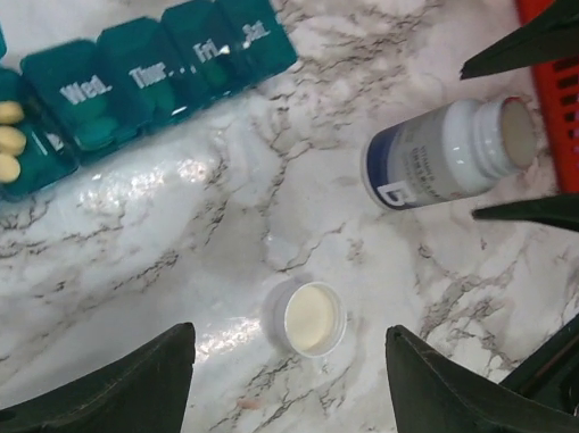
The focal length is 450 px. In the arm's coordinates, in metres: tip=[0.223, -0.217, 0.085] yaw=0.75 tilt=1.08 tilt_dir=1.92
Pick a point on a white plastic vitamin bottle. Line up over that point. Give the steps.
White plastic vitamin bottle: at (453, 152)
Going straight down, the gripper lands at: (202, 327)
Gap right in the picture ≈ 0.101 m
Gap up in the picture ≈ 0.085 m
Picture right, in the arm's axes = (cos(yaw), sin(yaw)) = (cos(0.75), sin(0.75)) = (0.732, 0.682)
Picture up, in the arm's axes = (-sin(yaw), cos(yaw)) = (-0.682, 0.732)
Move = gap right * picture right + gap up * picture up = 0.101 * (0.732, 0.682) + 0.085 * (-0.682, 0.732) = (0.016, 0.131) m
Target = tip + move = (0.223, -0.217) + (0.016, 0.131) = (0.239, -0.086) m
Distance to move = sqrt(0.016^2 + 0.131^2) = 0.132 m
Lined up already (within 0.02 m)? 0.132 >= 0.02, so no
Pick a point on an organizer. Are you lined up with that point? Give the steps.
Organizer: at (91, 97)
Going straight down, the gripper lands at: (202, 327)
Gap right in the picture ≈ -0.056 m
Gap up in the picture ≈ 0.082 m
Picture right, in the arm's axes = (cos(yaw), sin(yaw)) = (cos(0.75), sin(0.75)) = (0.732, 0.682)
Picture up, in the arm's axes = (-sin(yaw), cos(yaw)) = (-0.682, 0.732)
Move = gap right * picture right + gap up * picture up = -0.056 * (0.732, 0.682) + 0.082 * (-0.682, 0.732) = (-0.097, 0.022) m
Target = tip + move = (0.223, -0.217) + (-0.097, 0.022) = (0.126, -0.195) m
Distance to move = sqrt((-0.097)^2 + 0.022^2) = 0.099 m
Lined up (within 0.02 m)? 0.099 >= 0.02, so no
